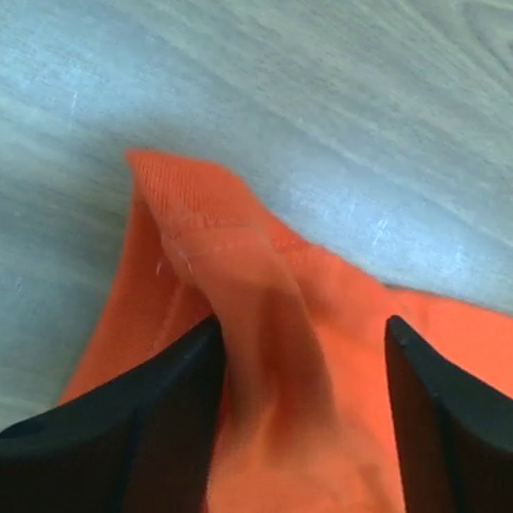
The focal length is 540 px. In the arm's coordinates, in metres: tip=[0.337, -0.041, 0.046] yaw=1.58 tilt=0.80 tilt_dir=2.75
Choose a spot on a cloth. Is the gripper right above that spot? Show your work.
Cloth: pixel (304, 491)
Going straight down, the gripper lands at: (298, 324)
Offset right in the picture ≈ 0.008 m
Offset up in the picture ≈ -0.064 m
Picture right, in the arm's axes = (cos(yaw), sin(yaw)) = (cos(1.58), sin(1.58)) = (-0.009, 1.000)
Picture up, in the arm's axes = (-sin(yaw), cos(yaw)) = (-1.000, -0.009)
Move = offset right × picture right + offset up × picture up = 0.008 × (-0.009, 1.000) + (-0.064) × (-1.000, -0.009) = (0.064, 0.009) m
Goal = tip + move = (0.337, -0.041) + (0.064, 0.009) = (0.401, -0.032) m
Length of the move = √(0.064² + 0.009²) = 0.065 m
Lined up (within 0.02 m)? 0.065 ≥ 0.02, so no
